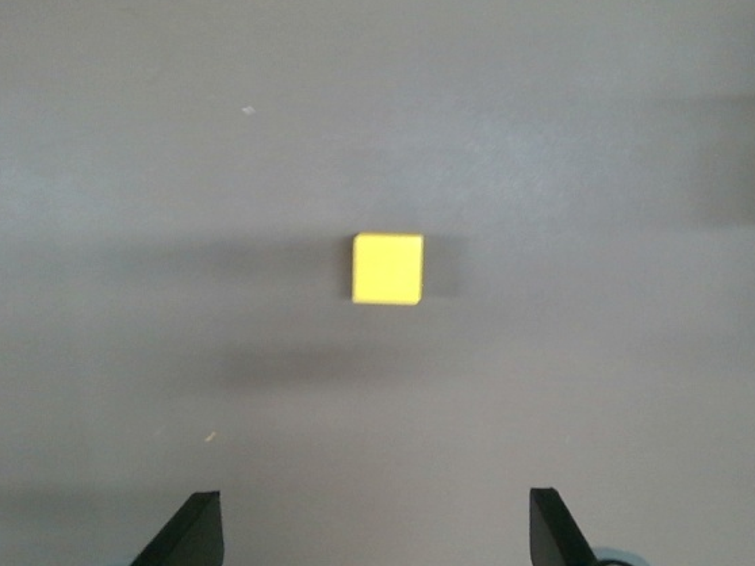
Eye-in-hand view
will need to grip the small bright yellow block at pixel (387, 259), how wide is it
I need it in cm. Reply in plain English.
Close to 4.9 cm.
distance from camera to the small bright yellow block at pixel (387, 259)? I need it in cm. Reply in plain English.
38.1 cm.
